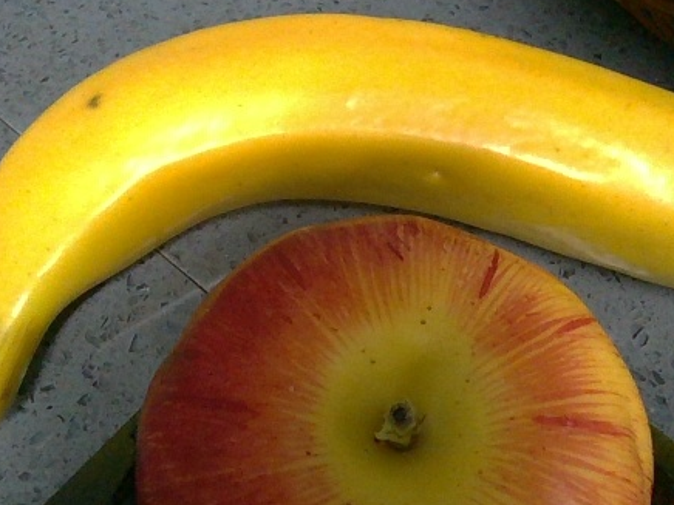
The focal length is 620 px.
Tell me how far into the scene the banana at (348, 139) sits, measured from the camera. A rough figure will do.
approximately 13 centimetres
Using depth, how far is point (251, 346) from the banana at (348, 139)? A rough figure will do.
approximately 7 centimetres
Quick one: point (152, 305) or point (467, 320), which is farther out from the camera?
point (152, 305)
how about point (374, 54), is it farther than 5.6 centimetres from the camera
yes
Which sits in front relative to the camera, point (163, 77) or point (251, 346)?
point (251, 346)
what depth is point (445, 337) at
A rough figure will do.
approximately 7 centimetres
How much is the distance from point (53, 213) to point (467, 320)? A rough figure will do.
approximately 9 centimetres
